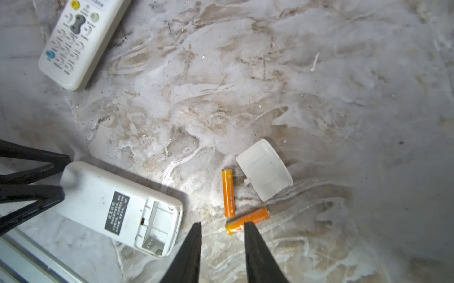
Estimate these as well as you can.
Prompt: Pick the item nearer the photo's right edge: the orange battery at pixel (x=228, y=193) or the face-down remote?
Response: the orange battery

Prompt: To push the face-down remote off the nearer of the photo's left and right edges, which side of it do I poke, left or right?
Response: right

